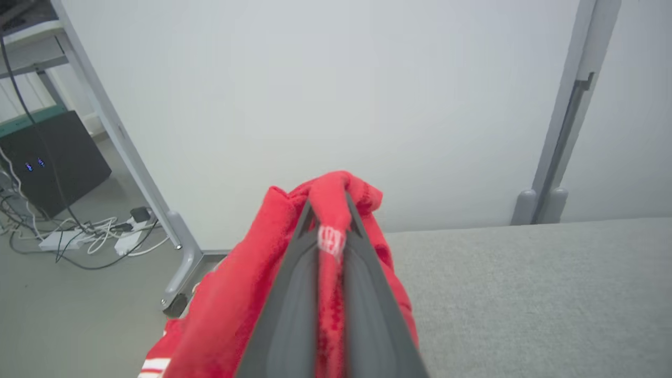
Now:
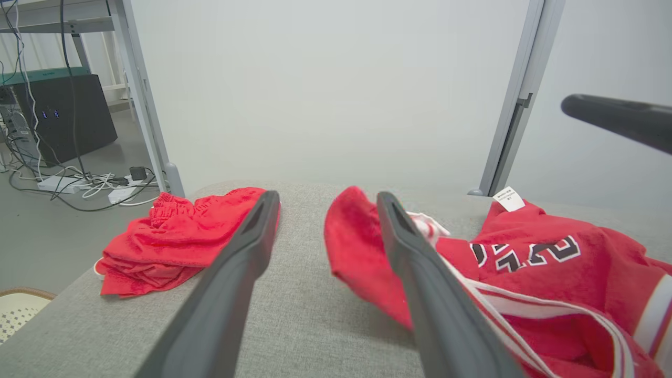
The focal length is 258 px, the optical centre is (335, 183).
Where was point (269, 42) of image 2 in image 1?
[257, 59]
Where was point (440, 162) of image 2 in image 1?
[484, 166]
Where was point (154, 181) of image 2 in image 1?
[159, 220]
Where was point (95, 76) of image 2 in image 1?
[71, 113]
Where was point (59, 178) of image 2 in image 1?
[59, 234]
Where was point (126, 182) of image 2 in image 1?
[130, 228]
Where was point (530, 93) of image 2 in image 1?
[591, 73]
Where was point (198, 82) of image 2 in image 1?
[182, 120]
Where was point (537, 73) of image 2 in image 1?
[600, 47]
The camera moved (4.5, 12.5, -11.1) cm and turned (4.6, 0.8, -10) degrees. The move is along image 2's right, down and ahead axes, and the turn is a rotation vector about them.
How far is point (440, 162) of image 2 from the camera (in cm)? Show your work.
Same point in image 1: (484, 166)
Lens distortion: small
Without the rotation = (484, 166) rotated by (-4.6, -0.8, 10) degrees = (478, 212)
Parallax in y = 212 - 162 = 50 px
Pixels from centre = 212 - 183 = 29 px
Depth = (focal length × move down - pixels from centre × move ahead) / parallax = (258 × 12.5 - 29 × (-11.1)) / 50 = (3225 - (-321.9)) / 50 = 3546.9 / 50 = 70.9 cm
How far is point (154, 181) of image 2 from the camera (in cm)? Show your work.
Same point in image 1: (159, 220)
Lens distortion: small
Without the rotation = (159, 220) rotated by (-4.6, -0.8, 10) degrees = (146, 209)
Parallax in y = 209 - 181 = 28 px
Pixels from centre = 209 - 183 = 26 px
Depth = (focal length × move down - pixels from centre × move ahead) / parallax = (258 × 12.5 - 26 × (-11.1)) / 28 = (3225 - (-288.6)) / 28 = 3513.6 / 28 = 125.5 cm
